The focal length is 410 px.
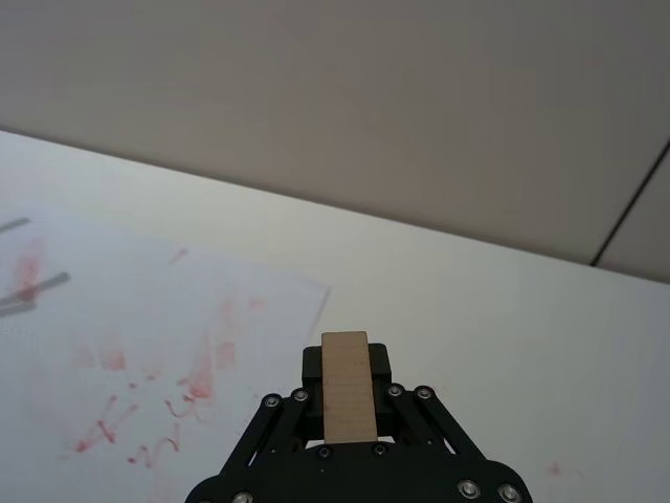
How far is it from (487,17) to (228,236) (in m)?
0.266

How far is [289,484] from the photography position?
0.331ft

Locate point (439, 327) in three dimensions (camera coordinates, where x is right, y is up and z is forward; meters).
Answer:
(0.080, -0.058, 0.315)

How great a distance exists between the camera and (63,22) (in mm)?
386

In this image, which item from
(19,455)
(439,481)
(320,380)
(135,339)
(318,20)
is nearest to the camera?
(439,481)

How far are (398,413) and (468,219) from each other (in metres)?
0.287

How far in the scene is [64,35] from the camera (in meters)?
0.393

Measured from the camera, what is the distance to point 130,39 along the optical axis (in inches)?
14.82

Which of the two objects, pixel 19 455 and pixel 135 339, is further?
pixel 135 339

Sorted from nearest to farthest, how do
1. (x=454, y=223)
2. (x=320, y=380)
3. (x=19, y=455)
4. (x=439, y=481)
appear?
(x=439, y=481)
(x=320, y=380)
(x=19, y=455)
(x=454, y=223)

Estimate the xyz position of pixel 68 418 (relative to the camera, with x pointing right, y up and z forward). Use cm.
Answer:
(-16.2, -10.2, 24.9)

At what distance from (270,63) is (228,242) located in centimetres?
15.9

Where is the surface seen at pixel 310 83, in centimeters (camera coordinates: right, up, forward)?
(-2.0, 14.5, 35.4)

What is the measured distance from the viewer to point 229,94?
38.2 centimetres

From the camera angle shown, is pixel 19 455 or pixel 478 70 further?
pixel 478 70

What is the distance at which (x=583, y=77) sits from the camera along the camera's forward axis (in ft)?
0.966

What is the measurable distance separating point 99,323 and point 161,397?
0.260ft

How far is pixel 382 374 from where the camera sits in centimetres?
15.1

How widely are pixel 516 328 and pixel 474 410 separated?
0.082 metres

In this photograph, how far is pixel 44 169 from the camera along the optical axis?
0.420 metres

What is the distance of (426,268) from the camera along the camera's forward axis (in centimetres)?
35.8

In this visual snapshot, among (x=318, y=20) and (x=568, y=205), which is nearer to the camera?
(x=318, y=20)

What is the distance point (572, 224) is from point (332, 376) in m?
0.309
